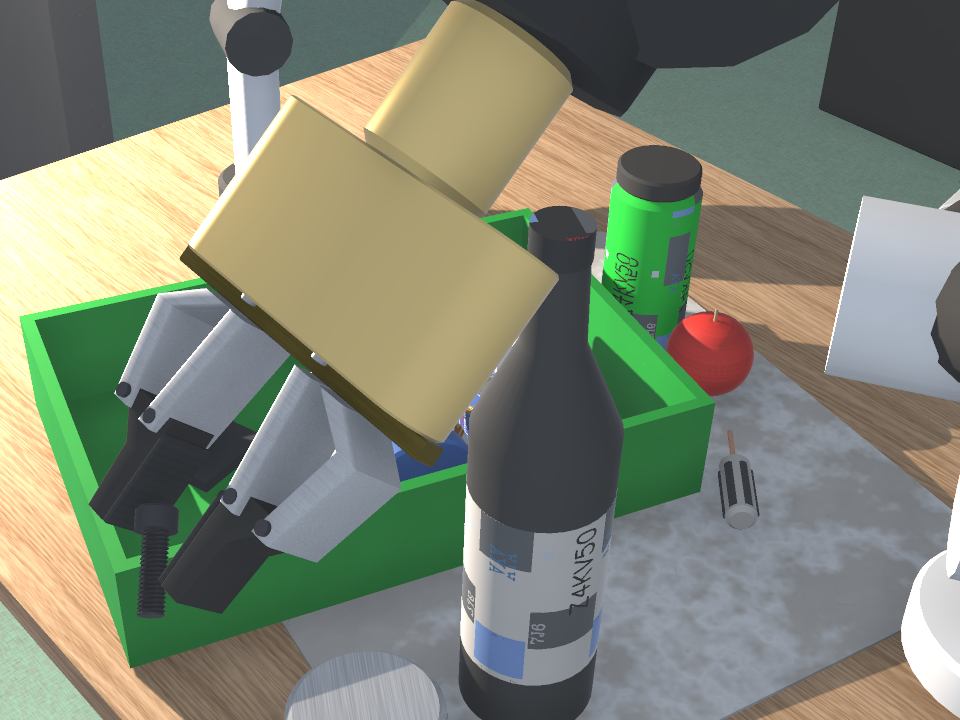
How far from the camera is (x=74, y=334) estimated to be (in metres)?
0.960

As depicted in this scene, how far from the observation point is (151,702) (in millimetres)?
785

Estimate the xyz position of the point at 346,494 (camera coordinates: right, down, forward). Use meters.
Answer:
(-0.035, 0.035, 0.369)

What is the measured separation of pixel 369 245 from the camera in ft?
1.247

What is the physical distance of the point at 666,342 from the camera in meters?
1.043

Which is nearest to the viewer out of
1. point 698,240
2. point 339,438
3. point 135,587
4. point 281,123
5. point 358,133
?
point 339,438

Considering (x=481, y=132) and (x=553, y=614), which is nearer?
(x=481, y=132)

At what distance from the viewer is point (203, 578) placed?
0.382 meters

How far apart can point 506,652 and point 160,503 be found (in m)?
0.369

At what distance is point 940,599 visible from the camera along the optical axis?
2.687 ft

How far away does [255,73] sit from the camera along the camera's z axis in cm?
110.8

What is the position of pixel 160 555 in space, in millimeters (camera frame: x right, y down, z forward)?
(-90, 55, 401)

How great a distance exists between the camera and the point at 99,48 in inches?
81.66

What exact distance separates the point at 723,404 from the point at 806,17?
0.658 metres

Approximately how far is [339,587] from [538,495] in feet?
0.700

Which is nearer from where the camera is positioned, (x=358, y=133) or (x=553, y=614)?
(x=553, y=614)

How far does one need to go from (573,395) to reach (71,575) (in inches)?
14.70
